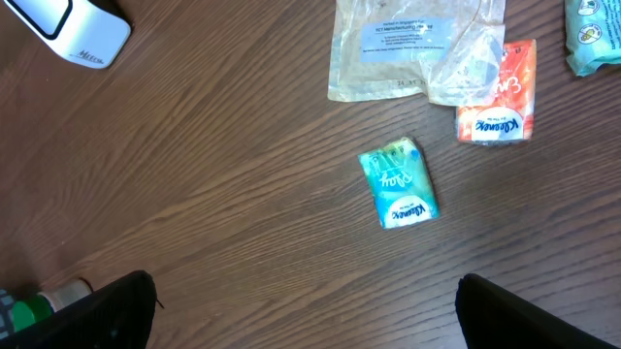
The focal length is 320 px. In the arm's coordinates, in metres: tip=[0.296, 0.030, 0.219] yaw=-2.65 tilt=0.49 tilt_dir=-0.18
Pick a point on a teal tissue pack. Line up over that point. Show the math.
Teal tissue pack: pixel (393, 164)
Where the gripper would land: (395, 186)
Error right in the picture ~ -0.002 m
Error up in the picture ~ 0.019 m
Picture right, in the arm's axes = (cos(yaw), sin(yaw)) = (cos(-2.65), sin(-2.65)) = (-0.882, -0.472)
Picture up, in the arm's axes = (-sin(yaw), cos(yaw)) = (0.472, -0.882)
Move = error right * picture right + error up * picture up = -0.002 * (-0.882, -0.472) + 0.019 * (0.472, -0.882) = (0.011, -0.016) m
New position = tip + move = (0.296, 0.030) + (0.011, -0.016) = (0.307, 0.014) m
Distance to move = sqrt(0.011**2 + (-0.016)**2) = 0.019 m
Lined up before the move (within 0.02 m)? 0.019 < 0.02, so yes
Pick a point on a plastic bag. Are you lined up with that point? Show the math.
Plastic bag: pixel (417, 47)
Where the gripper would land: (395, 186)
Error right in the picture ~ 0.013 m
Error up in the picture ~ 0.116 m
Picture right, in the arm's axes = (cos(yaw), sin(yaw)) = (cos(-2.65), sin(-2.65)) = (-0.882, -0.472)
Picture up, in the arm's axes = (-sin(yaw), cos(yaw)) = (0.472, -0.882)
Move = error right * picture right + error up * picture up = 0.013 * (-0.882, -0.472) + 0.116 * (0.472, -0.882) = (0.043, -0.108) m
New position = tip + move = (0.296, 0.030) + (0.043, -0.108) = (0.339, -0.078) m
Distance to move = sqrt(0.043**2 + (-0.108)**2) = 0.116 m
Lined up (within 0.02 m)? 0.116 >= 0.02, so no
